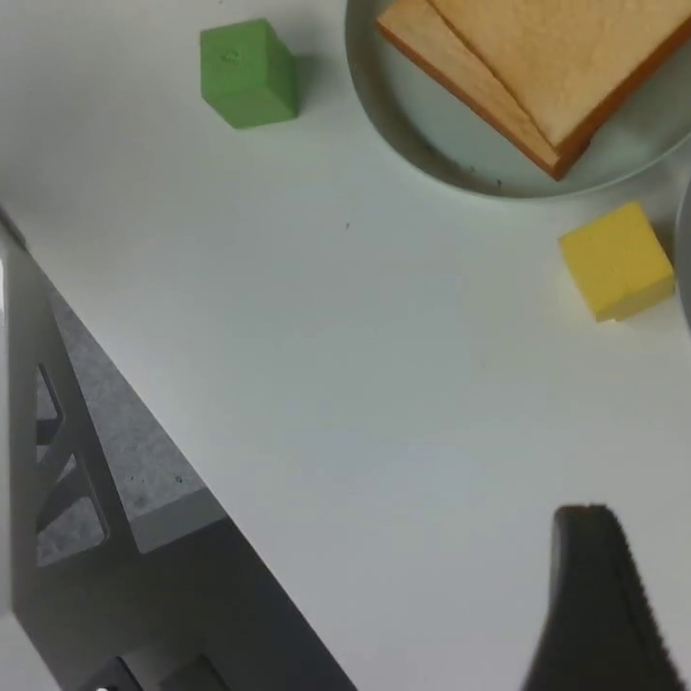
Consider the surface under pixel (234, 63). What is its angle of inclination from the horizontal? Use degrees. 0 degrees
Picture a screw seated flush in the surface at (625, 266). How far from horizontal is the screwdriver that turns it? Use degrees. 90 degrees
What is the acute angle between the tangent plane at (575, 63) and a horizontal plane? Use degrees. 30 degrees
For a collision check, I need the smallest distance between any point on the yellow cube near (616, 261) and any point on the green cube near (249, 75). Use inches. 6.1 in
